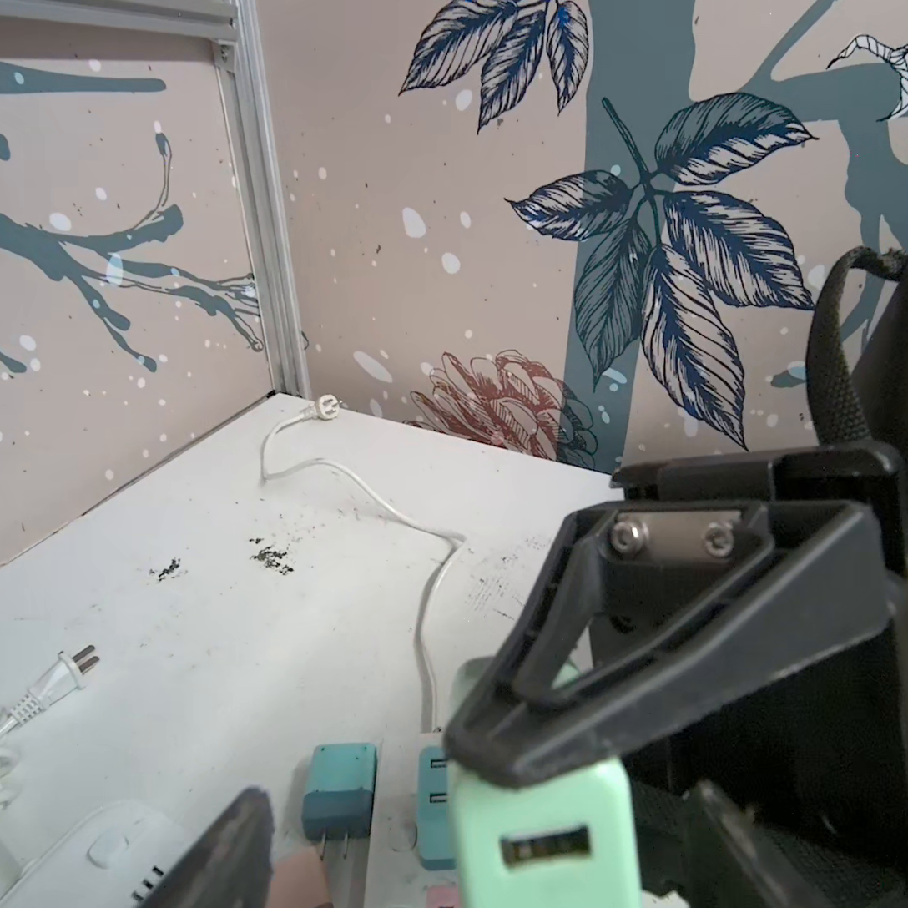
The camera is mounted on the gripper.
Q1. Distance, please: fingertips to the mint plug at (543, 875). Reply in plain English.
A1. Approximately 2.1 cm.

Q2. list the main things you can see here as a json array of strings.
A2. ["white table", "mint green usb charger", "teal and blue plug adapter", "white power strip", "white cord with plug", "black gripper", "black bag-like item with a strap", "wall with leaf and flower pattern"]

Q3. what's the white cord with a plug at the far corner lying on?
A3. it's lying on the white table top.

Q4. Figure out whether the teal plug at (341, 785) lies left or right of the hand. Reply in plain English.
A4. I'd say left.

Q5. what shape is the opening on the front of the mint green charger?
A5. a small rectangle

